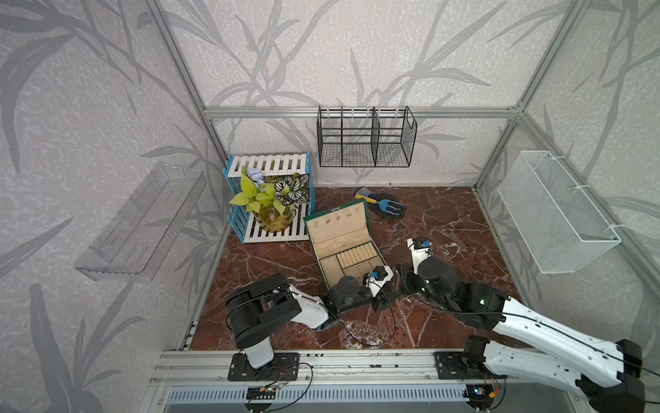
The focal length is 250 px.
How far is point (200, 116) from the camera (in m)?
0.951
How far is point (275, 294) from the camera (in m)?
0.528
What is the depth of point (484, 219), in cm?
112.1
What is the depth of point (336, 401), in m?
0.702
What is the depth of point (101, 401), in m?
0.588
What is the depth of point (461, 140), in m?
1.091
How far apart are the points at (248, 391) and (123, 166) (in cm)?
69.4
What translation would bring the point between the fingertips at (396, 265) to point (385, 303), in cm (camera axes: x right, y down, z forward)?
-3.5, 10.1, -2.2
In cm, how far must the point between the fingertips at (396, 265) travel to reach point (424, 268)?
19.5
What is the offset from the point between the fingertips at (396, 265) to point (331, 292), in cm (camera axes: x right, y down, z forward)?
-18.2, 4.5, -9.2
